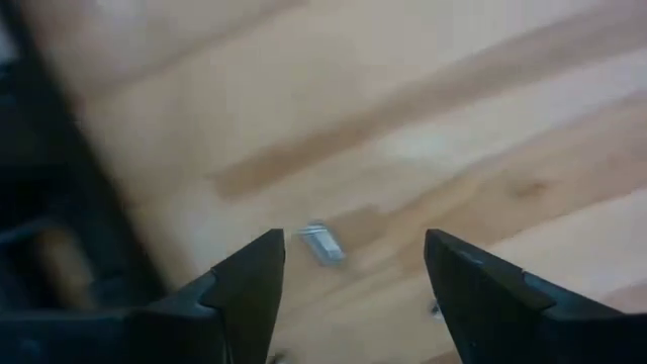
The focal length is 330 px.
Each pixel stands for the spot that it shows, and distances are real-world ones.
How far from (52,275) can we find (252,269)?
15.9cm

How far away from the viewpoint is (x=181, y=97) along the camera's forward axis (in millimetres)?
157

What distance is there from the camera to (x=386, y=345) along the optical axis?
0.554 ft

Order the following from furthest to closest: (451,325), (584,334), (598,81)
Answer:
(598,81) > (451,325) > (584,334)

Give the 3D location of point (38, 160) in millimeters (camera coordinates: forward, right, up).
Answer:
(125, -111, 10)

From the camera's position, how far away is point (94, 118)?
16.1cm

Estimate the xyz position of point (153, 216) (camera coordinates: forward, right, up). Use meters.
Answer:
(0.167, -0.089, -0.016)

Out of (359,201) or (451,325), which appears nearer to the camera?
(451,325)

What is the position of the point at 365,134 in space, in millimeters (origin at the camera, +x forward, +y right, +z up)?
(154, 18, 24)

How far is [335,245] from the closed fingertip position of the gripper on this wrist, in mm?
55

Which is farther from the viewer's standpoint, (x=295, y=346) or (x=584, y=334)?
(x=295, y=346)

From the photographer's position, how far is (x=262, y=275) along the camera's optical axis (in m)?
0.079

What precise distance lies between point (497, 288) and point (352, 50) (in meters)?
0.119

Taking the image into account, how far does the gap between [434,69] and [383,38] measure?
2.7cm

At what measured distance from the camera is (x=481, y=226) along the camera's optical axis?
6.18 inches

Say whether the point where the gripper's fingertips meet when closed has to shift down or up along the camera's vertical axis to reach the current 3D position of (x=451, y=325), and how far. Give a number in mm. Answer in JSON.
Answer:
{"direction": "down", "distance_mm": 19}

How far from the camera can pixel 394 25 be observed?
0.480ft

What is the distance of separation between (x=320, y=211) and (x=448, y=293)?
82 millimetres

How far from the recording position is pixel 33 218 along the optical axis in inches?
5.59

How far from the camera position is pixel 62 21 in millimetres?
155

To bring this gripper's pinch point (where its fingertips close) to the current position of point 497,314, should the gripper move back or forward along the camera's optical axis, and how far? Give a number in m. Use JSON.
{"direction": "back", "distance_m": 0.041}

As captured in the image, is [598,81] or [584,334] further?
[598,81]

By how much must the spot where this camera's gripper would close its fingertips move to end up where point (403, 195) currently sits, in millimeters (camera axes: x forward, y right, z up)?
(48, 27, 14)

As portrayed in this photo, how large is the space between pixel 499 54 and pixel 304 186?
0.352ft

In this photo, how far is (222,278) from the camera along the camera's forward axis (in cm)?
7.0

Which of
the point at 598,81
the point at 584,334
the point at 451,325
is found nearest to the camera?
the point at 584,334

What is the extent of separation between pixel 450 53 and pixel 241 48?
0.314 ft
